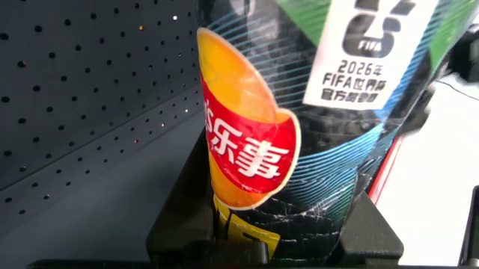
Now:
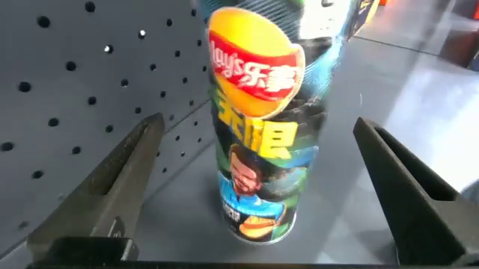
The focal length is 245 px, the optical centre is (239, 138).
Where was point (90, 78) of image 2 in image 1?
[116, 72]
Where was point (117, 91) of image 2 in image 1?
[128, 80]
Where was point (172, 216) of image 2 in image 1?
[152, 163]
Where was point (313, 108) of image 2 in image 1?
moved
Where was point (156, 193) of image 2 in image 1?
[143, 149]
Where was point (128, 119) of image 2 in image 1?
[132, 98]
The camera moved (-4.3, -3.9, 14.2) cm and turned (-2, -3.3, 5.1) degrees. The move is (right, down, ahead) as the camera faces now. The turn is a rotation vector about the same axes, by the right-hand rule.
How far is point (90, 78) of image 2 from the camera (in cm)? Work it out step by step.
Same point in image 1: (116, 72)
Lens distortion: small
Without the rotation = (116, 72) rotated by (2, 3.3, -5.1) degrees = (127, 75)
Disparity in x = 127 - 90 = 37 px
Pixels from centre = 127 - 239 = -112 px
Depth = (focal length * move right - pixels from centre * move ahead) / disparity = (245 * (-4.3) - (-112) * 14.2) / 37 = (-1053.5 - (-1590.4)) / 37 = 536.9 / 37 = 14.5 cm
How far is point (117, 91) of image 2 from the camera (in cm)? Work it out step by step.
Same point in image 1: (128, 80)
Lens distortion: small
Without the rotation = (128, 80) rotated by (2, 3.3, -5.1) degrees = (139, 82)
Disparity in x = 139 - 117 = 22 px
Pixels from centre = 139 - 239 = -100 px
Depth = (focal length * move right - pixels from centre * move ahead) / disparity = (245 * (-4.3) - (-100) * 14.2) / 22 = (-1053.5 - (-1420)) / 22 = 366.5 / 22 = 16.7 cm
